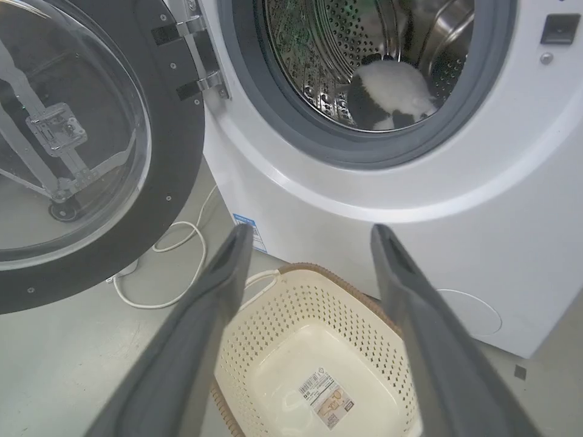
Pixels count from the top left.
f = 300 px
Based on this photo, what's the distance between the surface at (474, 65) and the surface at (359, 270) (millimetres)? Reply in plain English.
Estimated: 370 mm.
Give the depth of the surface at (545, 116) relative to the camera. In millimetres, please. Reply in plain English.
It's roughly 250 mm from the lens.
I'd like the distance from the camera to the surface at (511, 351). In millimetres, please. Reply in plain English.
Its depth is about 447 mm.
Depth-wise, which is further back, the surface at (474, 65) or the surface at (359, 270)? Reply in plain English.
the surface at (359, 270)
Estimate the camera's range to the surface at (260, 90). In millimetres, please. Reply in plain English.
Estimated at 433 mm.
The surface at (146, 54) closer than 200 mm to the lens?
No.
